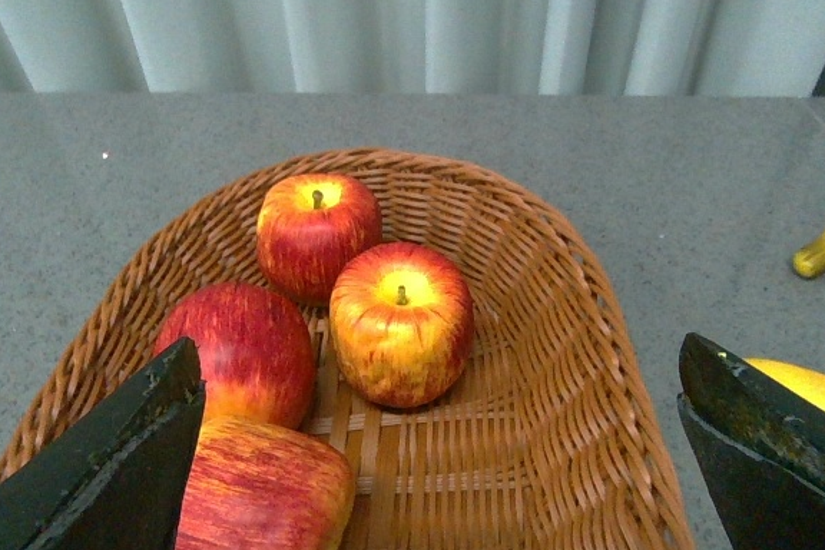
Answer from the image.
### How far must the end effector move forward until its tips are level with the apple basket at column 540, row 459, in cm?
Around 8.3 cm to go.

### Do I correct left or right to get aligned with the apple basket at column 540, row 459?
Right, no doubt.

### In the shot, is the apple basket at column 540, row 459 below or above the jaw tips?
The apple basket at column 540, row 459 appears below the jaw tips in the shot.

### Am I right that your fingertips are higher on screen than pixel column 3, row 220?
No.

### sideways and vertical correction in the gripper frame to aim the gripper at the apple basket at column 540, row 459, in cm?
You'd move 6.2 cm right and 14.0 cm down.

